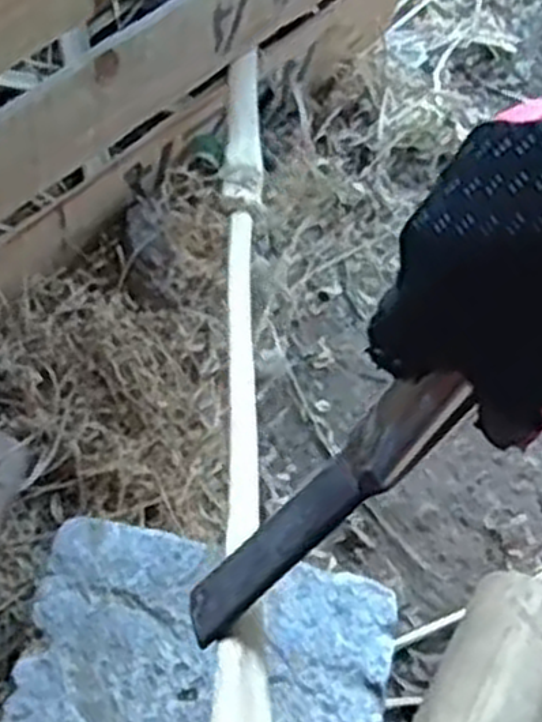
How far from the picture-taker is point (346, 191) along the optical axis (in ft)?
2.76

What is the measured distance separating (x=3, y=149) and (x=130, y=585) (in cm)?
25.4

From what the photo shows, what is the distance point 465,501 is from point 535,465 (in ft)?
0.22

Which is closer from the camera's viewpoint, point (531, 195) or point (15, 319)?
point (531, 195)

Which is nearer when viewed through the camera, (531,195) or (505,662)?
(531,195)

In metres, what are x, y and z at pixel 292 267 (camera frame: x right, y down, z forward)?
(0.015, -0.070, 0.783)

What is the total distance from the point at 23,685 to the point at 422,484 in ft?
1.04

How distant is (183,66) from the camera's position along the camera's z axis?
67.1 centimetres

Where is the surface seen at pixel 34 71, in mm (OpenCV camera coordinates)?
(-204, -250, 880)

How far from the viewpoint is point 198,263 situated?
2.401ft

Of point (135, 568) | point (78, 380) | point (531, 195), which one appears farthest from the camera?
point (78, 380)

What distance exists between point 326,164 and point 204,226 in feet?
0.45

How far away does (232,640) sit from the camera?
0.40 meters

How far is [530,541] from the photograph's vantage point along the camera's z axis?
731 millimetres

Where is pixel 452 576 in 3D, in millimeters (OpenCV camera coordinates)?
(120, 144, 709)

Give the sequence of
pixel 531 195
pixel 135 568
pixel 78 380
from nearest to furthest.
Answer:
pixel 531 195
pixel 135 568
pixel 78 380

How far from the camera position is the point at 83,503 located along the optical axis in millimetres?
680

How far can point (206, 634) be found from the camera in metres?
0.40

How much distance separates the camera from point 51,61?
88.7 cm

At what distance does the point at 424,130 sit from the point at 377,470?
577 mm

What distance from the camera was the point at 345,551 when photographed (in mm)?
704

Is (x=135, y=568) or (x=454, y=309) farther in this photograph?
(x=135, y=568)

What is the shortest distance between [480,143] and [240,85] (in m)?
0.38
